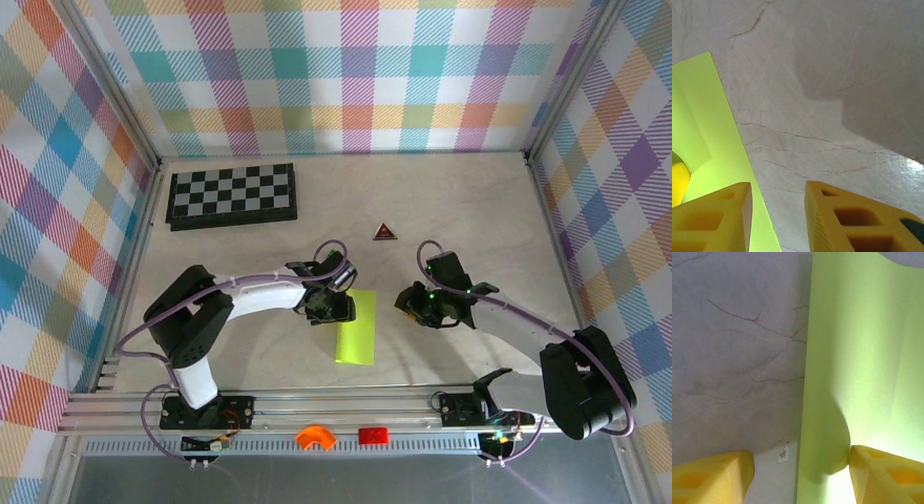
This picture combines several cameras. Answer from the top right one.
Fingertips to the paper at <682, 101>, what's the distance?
0.117 m
